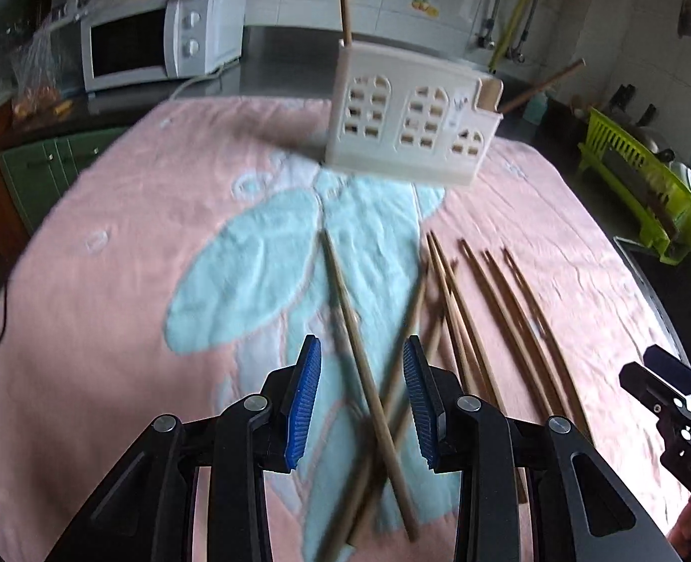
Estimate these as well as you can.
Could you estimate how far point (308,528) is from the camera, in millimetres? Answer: The camera sees point (308,528) at a depth of 126 millimetres.
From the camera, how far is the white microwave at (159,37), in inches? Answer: Seen from the camera, the white microwave at (159,37) lies at a depth of 18.6 inches.
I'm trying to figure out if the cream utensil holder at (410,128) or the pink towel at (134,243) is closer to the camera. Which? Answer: In the depth comparison of the cream utensil holder at (410,128) and the pink towel at (134,243), the closer one is the pink towel.
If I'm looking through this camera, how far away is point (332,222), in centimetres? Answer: The z-distance from the camera to point (332,222) is 27.9 centimetres.
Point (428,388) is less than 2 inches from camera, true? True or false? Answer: False.
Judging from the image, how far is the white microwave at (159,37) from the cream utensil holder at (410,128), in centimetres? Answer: A string stretched from the white microwave at (159,37) to the cream utensil holder at (410,128) would measure 70.2 centimetres.
